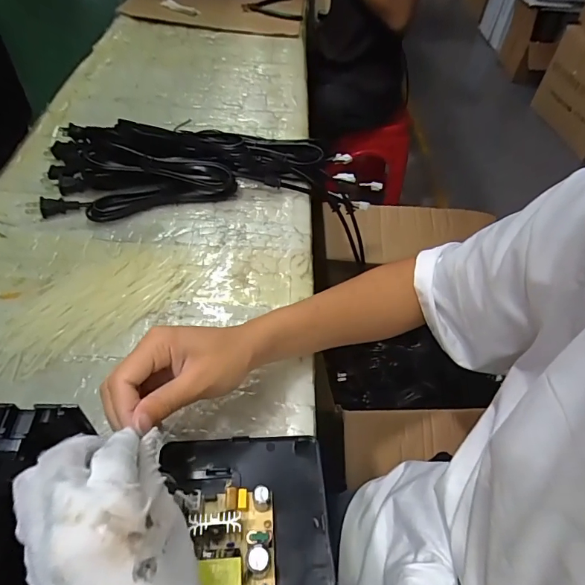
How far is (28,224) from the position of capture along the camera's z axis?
51.2 cm

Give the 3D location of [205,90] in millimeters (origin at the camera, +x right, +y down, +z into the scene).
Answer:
(-157, -363, 767)

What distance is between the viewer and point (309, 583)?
290 millimetres

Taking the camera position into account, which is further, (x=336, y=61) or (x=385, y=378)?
(x=336, y=61)

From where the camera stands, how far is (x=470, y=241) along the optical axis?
383 mm

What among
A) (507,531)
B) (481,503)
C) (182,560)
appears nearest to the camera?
(182,560)

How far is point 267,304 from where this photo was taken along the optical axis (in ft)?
1.514

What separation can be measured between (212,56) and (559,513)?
91.2 centimetres

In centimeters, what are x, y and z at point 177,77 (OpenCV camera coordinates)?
(-21.1, -39.5, 78.2)

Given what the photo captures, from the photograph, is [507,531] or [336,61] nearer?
[507,531]

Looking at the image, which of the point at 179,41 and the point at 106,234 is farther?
the point at 179,41

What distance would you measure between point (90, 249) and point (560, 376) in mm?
470

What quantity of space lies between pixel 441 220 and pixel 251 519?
80.4 centimetres

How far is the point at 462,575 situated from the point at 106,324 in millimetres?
381

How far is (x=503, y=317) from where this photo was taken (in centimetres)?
35.7

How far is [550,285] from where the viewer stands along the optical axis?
301 mm

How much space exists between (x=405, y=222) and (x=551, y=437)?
0.727m

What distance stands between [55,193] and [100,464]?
1.450 ft

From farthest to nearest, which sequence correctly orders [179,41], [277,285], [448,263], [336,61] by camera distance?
[336,61] → [179,41] → [277,285] → [448,263]

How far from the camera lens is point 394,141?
139.4cm

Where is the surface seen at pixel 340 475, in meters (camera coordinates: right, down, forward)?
(0.074, 0.281, 0.654)

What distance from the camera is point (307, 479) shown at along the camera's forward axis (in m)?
0.336

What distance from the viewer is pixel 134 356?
0.285m
